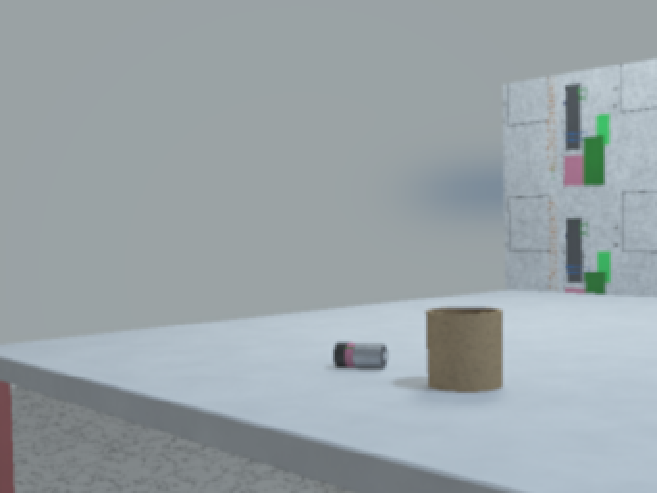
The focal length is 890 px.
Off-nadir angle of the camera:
88 deg
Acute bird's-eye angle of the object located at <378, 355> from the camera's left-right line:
21 deg
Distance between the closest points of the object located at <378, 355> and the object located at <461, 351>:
77 millimeters
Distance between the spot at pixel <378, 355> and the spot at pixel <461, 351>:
136 millimeters
